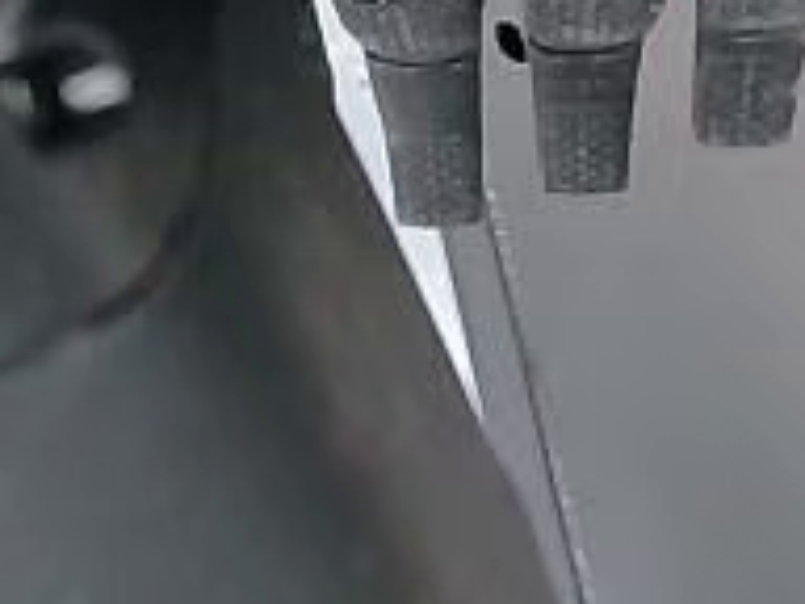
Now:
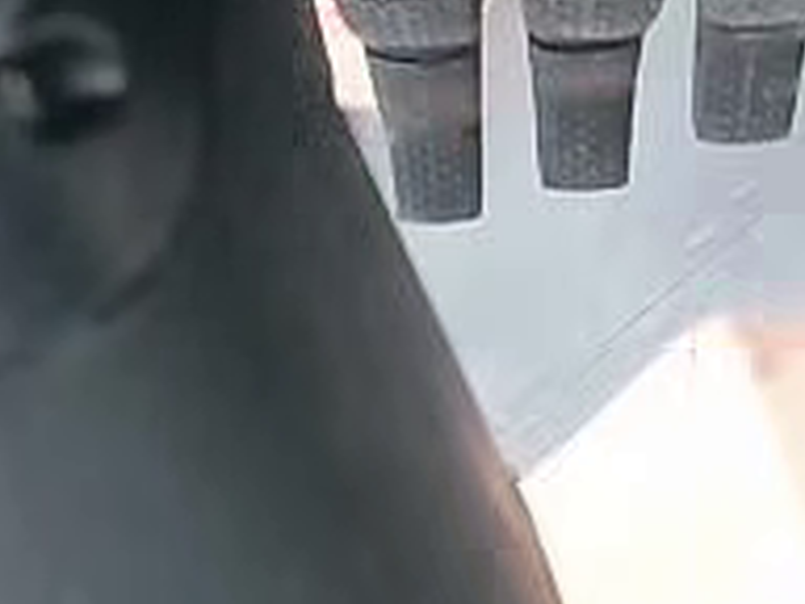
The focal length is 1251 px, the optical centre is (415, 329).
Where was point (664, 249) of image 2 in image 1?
out of view
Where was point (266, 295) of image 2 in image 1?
on the gripper
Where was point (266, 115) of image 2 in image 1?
on the gripper
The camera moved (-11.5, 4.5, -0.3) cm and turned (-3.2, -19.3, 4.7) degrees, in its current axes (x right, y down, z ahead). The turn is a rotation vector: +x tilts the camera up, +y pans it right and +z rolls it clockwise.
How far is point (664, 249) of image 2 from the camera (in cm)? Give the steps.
In image 1: out of view, so can't triangulate
Depth by eye ~ 55.6 cm
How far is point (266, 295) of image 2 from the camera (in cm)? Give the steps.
In image 1: it moves with the camera, so can't triangulate
Depth by eye ~ 6.3 cm
